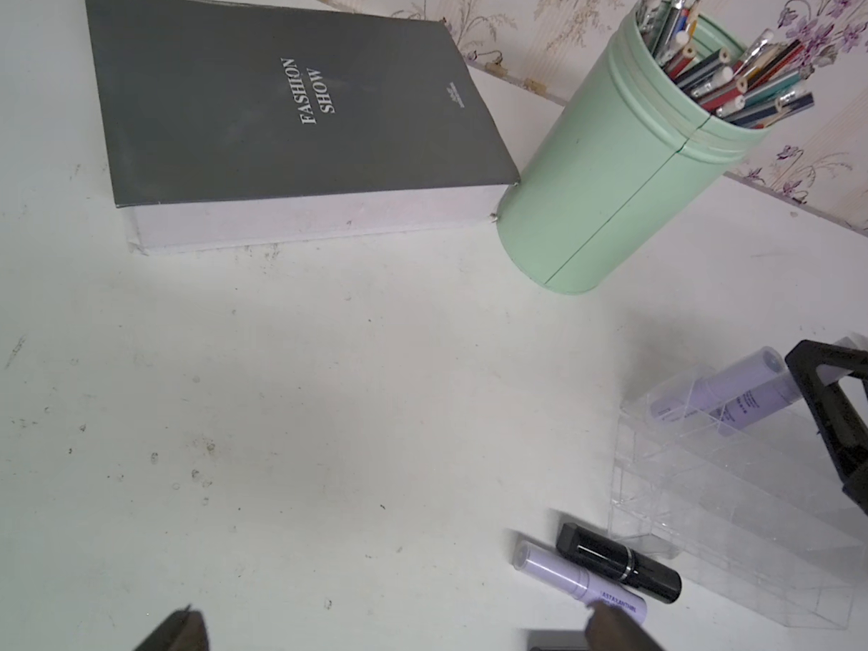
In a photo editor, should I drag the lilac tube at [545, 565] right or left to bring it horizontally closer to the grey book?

left

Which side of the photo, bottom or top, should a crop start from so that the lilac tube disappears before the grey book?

bottom

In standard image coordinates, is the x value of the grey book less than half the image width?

yes

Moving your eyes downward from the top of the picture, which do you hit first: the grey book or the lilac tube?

the grey book

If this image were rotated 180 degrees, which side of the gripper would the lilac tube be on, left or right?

left

